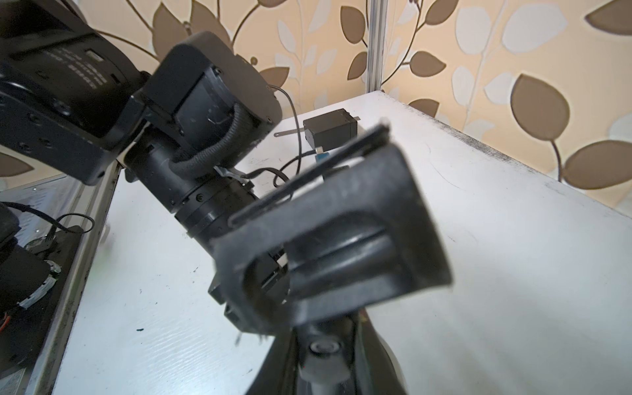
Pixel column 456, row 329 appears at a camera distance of 9.1 in.
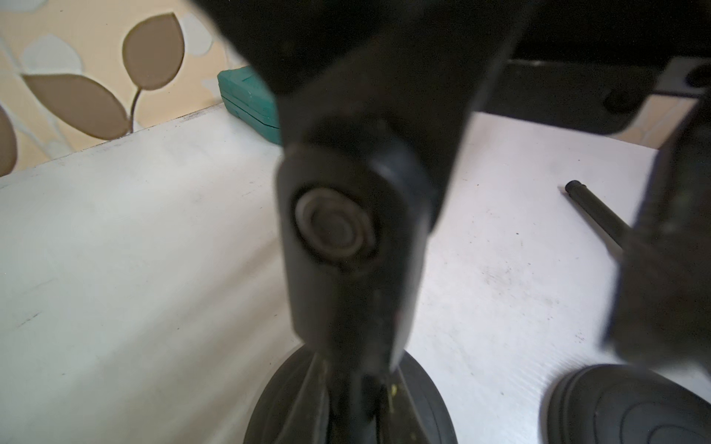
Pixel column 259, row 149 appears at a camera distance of 13.8 in.
